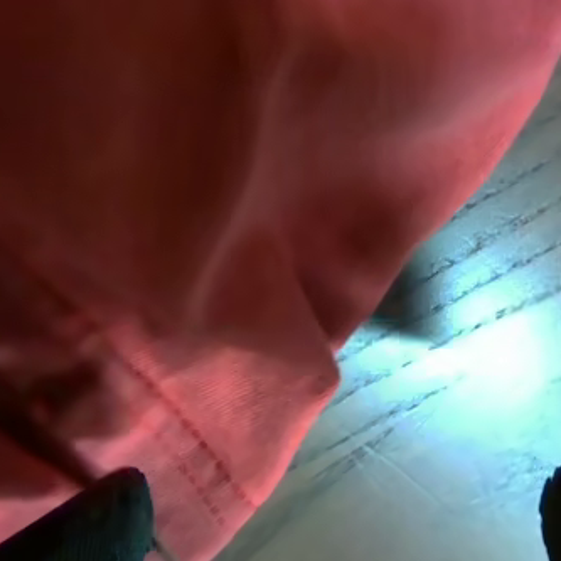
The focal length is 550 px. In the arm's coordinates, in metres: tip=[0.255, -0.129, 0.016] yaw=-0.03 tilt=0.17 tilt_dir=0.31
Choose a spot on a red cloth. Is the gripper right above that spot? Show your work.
Red cloth: at (133, 184)
Going straight down, the gripper lands at: (325, 408)
Offset right in the image ≈ -0.032 m
Offset up in the image ≈ 0.051 m
Image right, in the arm's axes = (cos(yaw), sin(yaw)) = (cos(-0.03), sin(-0.03)) = (1.000, -0.030)
Image up, in the arm's axes = (-sin(yaw), cos(yaw)) = (0.030, 1.000)
Move = offset right × image right + offset up × image up = -0.032 × (1.000, -0.030) + 0.051 × (0.030, 1.000) = (-0.030, 0.052) m
New position = tip + move = (0.255, -0.129) + (-0.030, 0.052) = (0.225, -0.077) m
Distance to move = √((-0.030)² + 0.052²) = 0.060 m
Lined up (within 0.02 m)? 0.060 ≥ 0.02, so no
